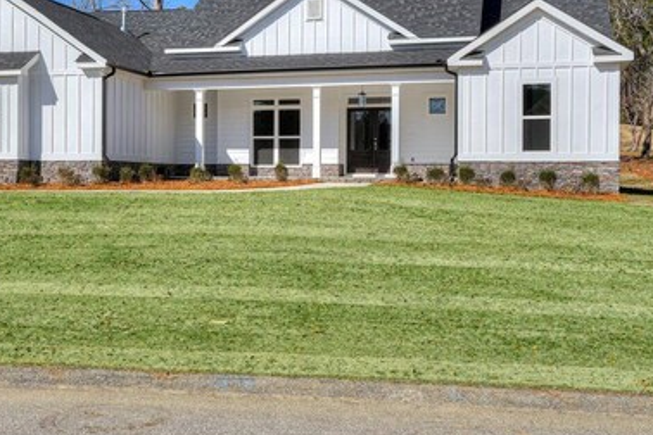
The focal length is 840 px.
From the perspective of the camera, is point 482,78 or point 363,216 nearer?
point 363,216

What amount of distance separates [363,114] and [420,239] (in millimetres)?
11584

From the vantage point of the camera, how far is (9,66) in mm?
20597

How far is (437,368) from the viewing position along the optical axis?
644cm

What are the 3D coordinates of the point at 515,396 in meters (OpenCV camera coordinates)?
(1.25, 1.19, 5.86)

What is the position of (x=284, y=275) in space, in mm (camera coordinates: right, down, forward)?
(-490, 658, 9707)

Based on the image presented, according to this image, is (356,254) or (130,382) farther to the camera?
(356,254)

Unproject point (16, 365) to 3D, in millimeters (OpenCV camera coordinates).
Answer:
(-2370, 1132, 6362)

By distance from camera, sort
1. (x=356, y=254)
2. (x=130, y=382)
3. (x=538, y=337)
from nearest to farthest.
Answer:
(x=130, y=382)
(x=538, y=337)
(x=356, y=254)

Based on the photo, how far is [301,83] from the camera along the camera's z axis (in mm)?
21637

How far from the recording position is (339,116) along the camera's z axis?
23259 millimetres

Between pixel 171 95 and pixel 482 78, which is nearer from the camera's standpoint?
pixel 482 78

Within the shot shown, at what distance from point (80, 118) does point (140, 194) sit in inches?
239

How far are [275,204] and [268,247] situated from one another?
3.60 meters

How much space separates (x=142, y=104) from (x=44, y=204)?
27.9ft

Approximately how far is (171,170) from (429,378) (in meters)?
18.9

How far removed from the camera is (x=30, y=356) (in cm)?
657

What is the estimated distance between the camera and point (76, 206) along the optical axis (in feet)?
47.5

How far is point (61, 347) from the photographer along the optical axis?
269 inches

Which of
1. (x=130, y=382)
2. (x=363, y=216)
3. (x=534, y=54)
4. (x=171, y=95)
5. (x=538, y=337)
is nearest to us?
(x=130, y=382)

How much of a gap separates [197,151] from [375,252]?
13.5m

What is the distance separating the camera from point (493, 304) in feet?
28.1

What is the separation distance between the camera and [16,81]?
20.6 m
